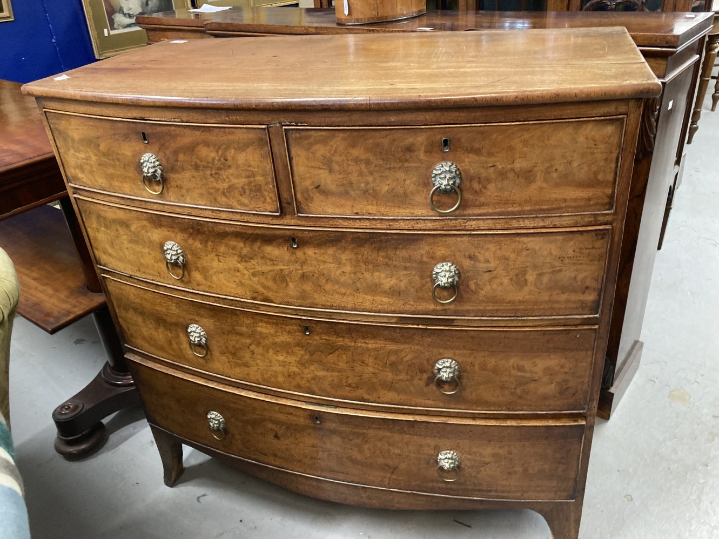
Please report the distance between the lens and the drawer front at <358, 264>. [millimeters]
Looking through the camera, the drawer front at <358, 264> is about 1532 millimeters away.
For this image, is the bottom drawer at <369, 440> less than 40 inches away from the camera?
Nope.
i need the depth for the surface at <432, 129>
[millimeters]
The distance from the camera to the surface at <432, 129> is 1386 millimeters.
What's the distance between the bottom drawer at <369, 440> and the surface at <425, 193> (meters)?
A straight line from the bottom drawer at <369, 440> to the surface at <425, 193> would be 0.57 meters long.
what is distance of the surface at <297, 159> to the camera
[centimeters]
The estimated depth of the surface at <297, 159> from the camera is 146 centimeters.
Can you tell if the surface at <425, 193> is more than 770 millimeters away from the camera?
Yep.
